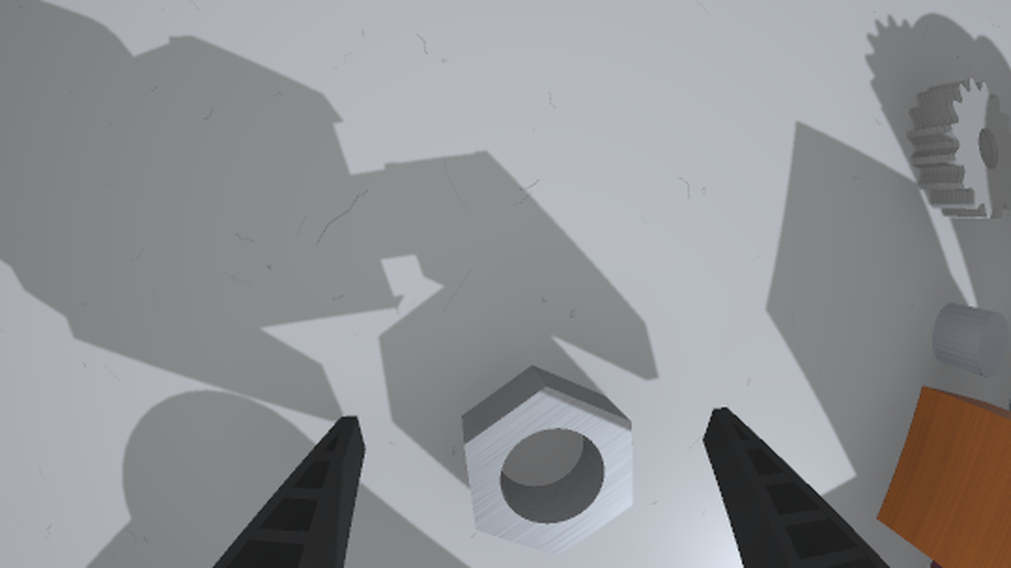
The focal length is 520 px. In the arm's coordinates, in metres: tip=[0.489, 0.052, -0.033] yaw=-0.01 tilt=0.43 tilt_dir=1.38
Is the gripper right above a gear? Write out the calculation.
Gear: pixel (957, 150)
Where the gripper would land: (531, 415)
Error right in the image ≈ 0.134 m
Error up in the image ≈ 0.082 m
Image right, in the arm's axes = (cos(yaw), sin(yaw)) = (cos(-0.01), sin(-0.01)) = (1.000, -0.010)
Image up, in the arm's axes = (-sin(yaw), cos(yaw)) = (0.010, 1.000)
Move = error right · image right + error up · image up = 0.134 · (1.000, -0.010) + 0.082 · (0.010, 1.000) = (0.135, 0.081) m
Goal = tip + move = (0.489, 0.052) + (0.135, 0.081) = (0.624, 0.133) m
Length of the move = √(0.135² + 0.081²) = 0.157 m
Lined up (within 0.02 m)? 0.157 ≥ 0.02, so no
